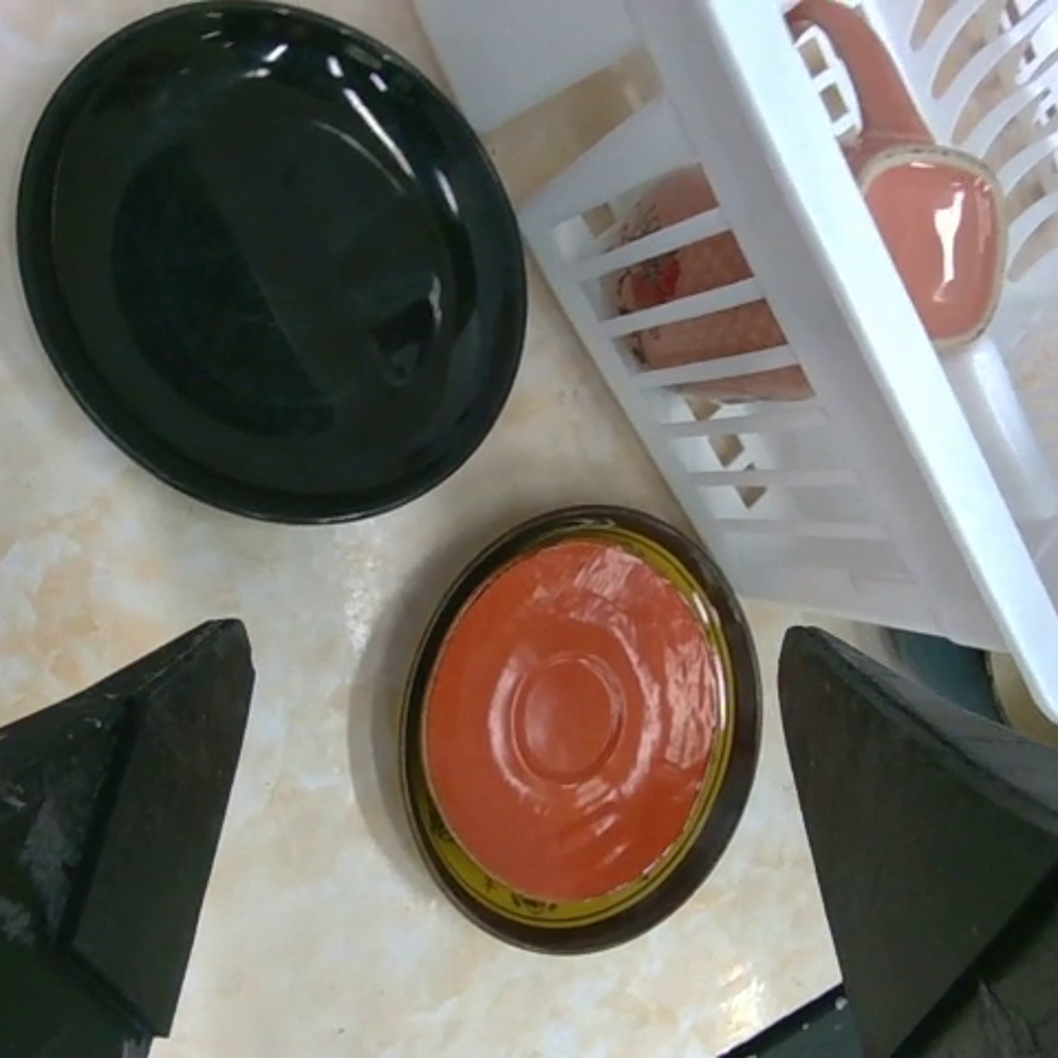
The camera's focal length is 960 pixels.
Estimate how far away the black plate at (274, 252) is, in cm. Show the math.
True size ≈ 14.5 cm
Edge pixels: (20, 262), (521, 262)
Size in pixels = 521 - 20 = 501 px
Depth = focal length × true size / size in pixels = 960 × 14.5 / 501 = 27.8 cm
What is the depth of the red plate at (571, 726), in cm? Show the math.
True size ≈ 11.9 cm
Edge pixels: (525, 894), (618, 543)
Size in pixels = √((618 - 525)² + (894 - 543)²) = 363 px
Depth = focal length × true size / size in pixels = 960 × 11.9 / 363 = 31.5 cm
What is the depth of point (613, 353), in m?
0.315
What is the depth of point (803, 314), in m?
0.228
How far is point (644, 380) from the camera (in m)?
0.313
